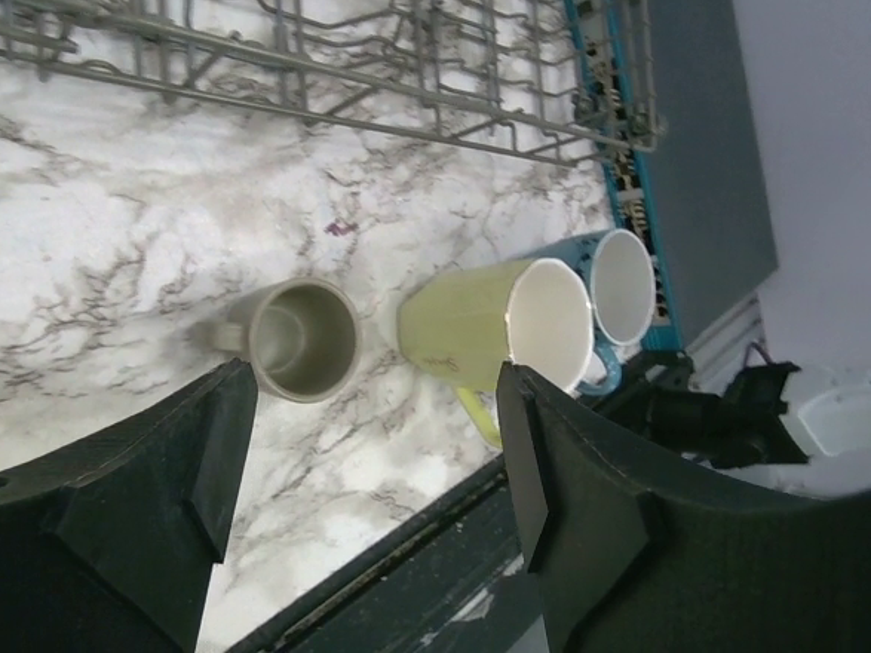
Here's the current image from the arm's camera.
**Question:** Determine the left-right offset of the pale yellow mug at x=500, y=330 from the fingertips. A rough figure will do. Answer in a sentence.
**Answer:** I need to move sideways to line up with the pale yellow mug at x=500, y=330, and the move is 6 centimeters to the right.

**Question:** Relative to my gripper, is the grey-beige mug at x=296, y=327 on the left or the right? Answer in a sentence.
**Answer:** In this image, the grey-beige mug at x=296, y=327 sits on the gripper's left.

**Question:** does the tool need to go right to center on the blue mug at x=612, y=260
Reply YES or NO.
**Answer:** YES

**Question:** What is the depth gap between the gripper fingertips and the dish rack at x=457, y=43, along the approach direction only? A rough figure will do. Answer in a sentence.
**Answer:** The along-axis distance from the fingertips to the dish rack at x=457, y=43 works out to 37 centimeters.

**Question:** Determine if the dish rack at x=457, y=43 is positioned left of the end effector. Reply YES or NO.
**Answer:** NO

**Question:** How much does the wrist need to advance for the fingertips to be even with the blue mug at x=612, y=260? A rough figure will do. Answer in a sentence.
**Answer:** The forward offset of the blue mug at x=612, y=260 from the gripper's fingertips along the approach axis is 22 centimeters.

